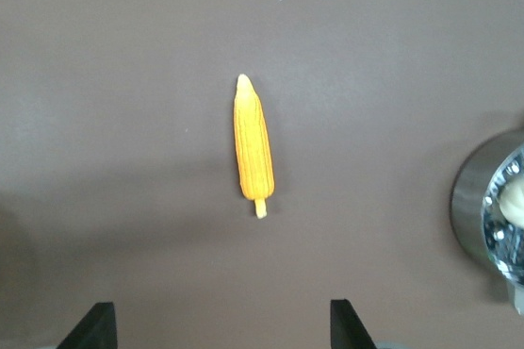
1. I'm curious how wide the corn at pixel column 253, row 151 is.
Roughly 4.9 cm
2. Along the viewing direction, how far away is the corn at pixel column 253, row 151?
Roughly 52.6 cm
